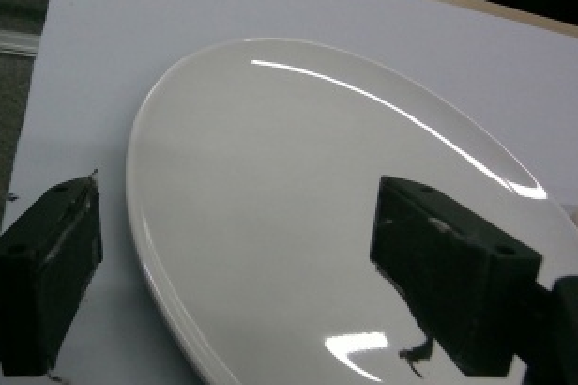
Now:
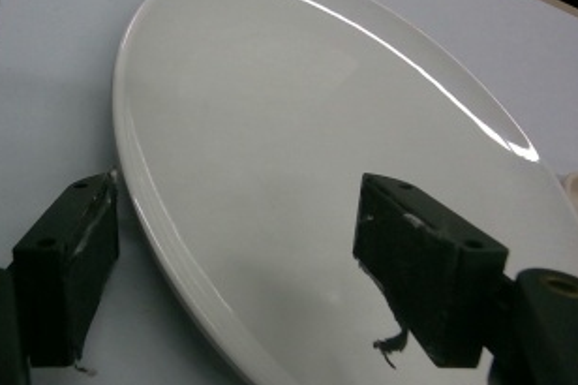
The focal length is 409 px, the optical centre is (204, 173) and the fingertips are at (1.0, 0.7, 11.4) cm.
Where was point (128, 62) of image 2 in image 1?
[143, 129]
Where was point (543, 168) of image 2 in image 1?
[551, 204]
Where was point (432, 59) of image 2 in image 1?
[424, 105]
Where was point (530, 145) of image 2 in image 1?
[536, 184]
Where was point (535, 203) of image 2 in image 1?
[543, 242]
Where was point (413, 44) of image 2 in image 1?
[404, 93]
